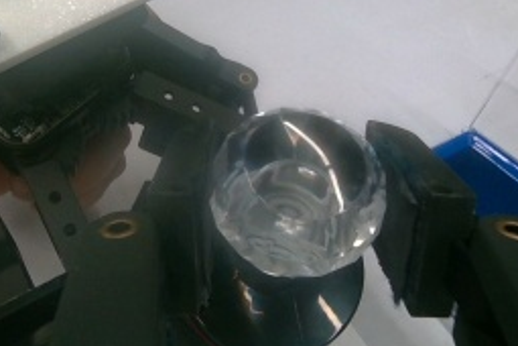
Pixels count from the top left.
(1) Where in the image can you see a knob?
Solution: 297,190
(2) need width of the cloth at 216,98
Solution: not found
